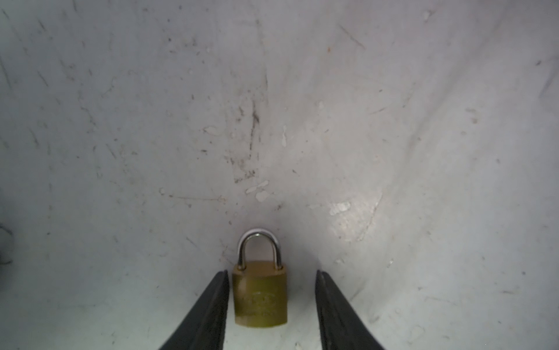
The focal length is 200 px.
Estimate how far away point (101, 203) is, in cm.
9.6
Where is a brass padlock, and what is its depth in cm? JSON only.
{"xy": [260, 292], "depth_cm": 8.8}
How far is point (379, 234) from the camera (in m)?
0.092
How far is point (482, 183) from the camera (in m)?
0.086
